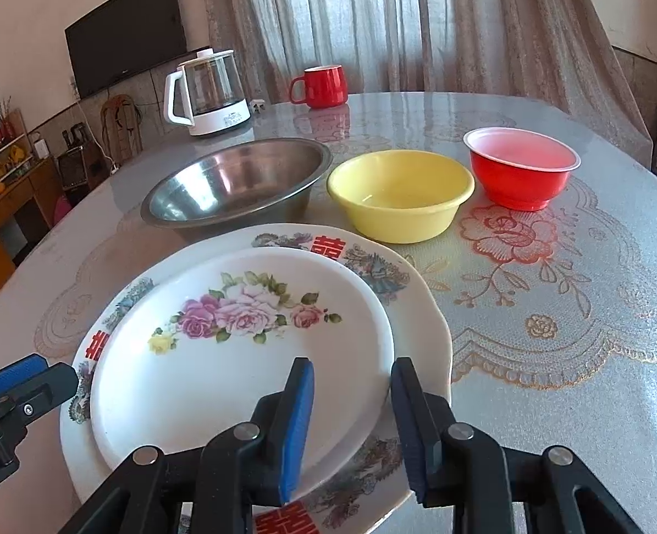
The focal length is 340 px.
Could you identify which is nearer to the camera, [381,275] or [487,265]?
[381,275]

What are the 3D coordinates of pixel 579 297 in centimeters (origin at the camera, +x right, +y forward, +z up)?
(17.1, 18.5, -2.0)

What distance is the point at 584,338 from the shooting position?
6.29 inches

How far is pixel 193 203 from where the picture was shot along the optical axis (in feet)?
1.025

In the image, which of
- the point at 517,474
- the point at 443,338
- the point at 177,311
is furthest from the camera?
the point at 177,311

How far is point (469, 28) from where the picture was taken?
4.180 feet

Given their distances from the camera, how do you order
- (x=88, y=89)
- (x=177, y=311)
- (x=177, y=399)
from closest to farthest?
1. (x=177, y=399)
2. (x=177, y=311)
3. (x=88, y=89)

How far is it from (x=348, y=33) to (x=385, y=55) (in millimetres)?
227

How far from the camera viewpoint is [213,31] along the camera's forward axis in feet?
4.802

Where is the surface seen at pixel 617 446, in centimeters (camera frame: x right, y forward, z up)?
(14.4, 10.4, -9.0)

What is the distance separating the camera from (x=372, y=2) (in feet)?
4.333

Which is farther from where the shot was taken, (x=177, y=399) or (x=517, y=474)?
(x=177, y=399)

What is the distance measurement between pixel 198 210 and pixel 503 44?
1714 mm

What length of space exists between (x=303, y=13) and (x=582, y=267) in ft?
5.951

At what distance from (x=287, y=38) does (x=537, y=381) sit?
1.895 m

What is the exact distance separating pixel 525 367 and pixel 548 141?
253 mm

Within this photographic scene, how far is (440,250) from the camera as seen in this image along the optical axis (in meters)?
0.244

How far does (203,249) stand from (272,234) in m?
0.048

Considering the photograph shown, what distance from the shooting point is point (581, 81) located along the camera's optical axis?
1140 mm

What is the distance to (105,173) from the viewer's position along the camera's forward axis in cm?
207.3

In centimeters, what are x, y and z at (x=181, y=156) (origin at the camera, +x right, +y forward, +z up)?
(-26.9, 55.2, 20.1)

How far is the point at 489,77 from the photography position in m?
1.371

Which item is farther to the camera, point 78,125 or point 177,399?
point 78,125
